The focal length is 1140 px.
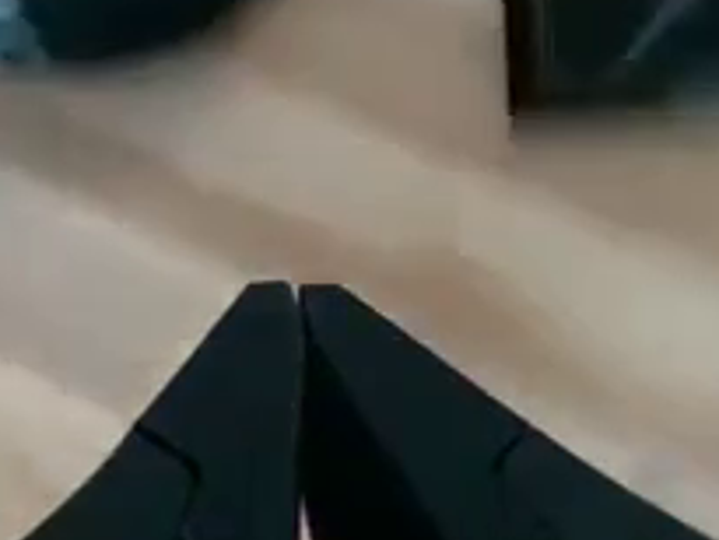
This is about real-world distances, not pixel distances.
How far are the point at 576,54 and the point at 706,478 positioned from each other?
95 millimetres

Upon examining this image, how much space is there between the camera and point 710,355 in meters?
0.261

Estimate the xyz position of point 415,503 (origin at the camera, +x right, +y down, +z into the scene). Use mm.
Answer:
(3, 13, 69)

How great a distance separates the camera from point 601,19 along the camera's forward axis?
0.819ft

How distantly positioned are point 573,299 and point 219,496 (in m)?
0.201

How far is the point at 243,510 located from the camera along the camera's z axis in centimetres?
6.5

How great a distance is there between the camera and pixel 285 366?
0.087m

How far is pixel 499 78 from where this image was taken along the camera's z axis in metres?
0.257

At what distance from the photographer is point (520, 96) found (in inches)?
10.05

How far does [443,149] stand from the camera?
10.19 inches

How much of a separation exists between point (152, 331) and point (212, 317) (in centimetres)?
1.5

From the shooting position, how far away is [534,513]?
2.63 inches

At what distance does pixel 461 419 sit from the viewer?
0.079 m

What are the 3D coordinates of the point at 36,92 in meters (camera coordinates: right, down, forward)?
(-0.077, -0.042, 0.262)

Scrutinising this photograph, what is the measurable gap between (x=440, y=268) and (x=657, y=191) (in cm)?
4.9

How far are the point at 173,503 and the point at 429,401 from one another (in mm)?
22

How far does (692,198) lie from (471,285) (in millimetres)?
51

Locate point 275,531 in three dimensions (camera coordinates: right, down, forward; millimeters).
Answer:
(-5, 14, 64)
